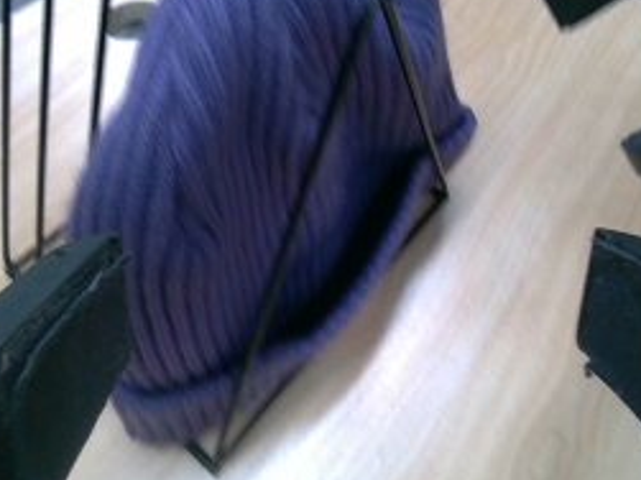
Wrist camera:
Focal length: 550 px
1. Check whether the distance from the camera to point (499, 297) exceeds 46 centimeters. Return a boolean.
False
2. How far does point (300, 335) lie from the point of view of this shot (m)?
0.225 meters.
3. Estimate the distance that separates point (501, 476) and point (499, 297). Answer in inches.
That's roughly 3.4 inches.
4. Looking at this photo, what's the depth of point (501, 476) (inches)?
The camera is 9.5 inches from point (501, 476).
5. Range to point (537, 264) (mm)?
Somewhere near 298 millimeters.
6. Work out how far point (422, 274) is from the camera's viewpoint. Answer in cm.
29.3 centimeters or so.
